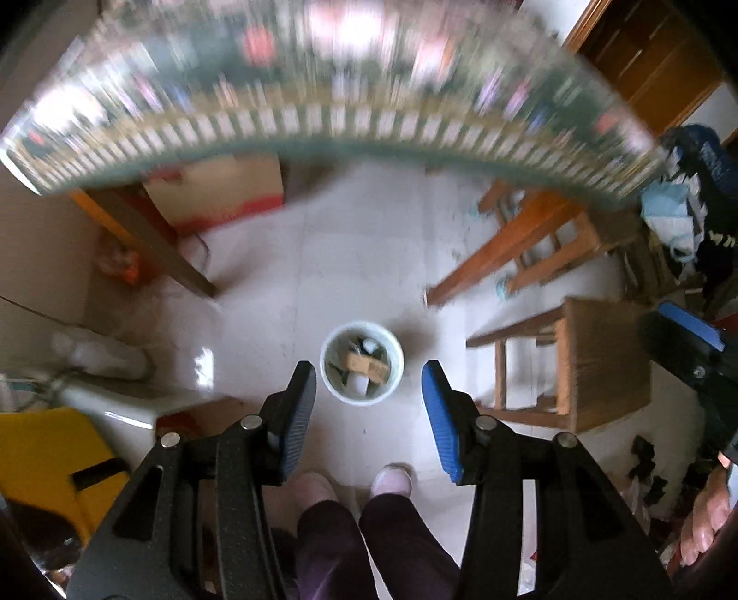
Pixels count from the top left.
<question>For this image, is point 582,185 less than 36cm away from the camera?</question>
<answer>yes</answer>
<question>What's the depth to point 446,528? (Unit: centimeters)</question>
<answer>roughly 66.5cm</answer>
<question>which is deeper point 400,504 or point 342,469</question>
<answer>point 342,469</answer>
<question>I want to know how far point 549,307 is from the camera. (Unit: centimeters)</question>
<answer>roughly 94.1cm</answer>
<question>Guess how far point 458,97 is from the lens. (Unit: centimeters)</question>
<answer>roughly 15.6cm</answer>
